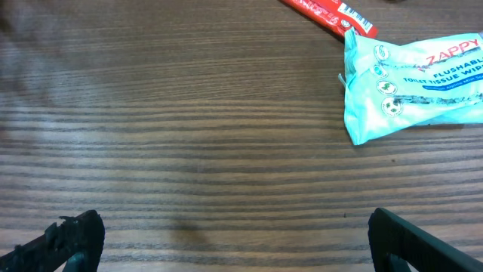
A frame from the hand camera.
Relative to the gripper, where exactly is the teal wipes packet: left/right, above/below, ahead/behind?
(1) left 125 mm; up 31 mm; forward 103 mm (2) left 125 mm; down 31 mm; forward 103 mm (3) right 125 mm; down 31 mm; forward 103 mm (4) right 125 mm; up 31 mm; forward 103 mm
4
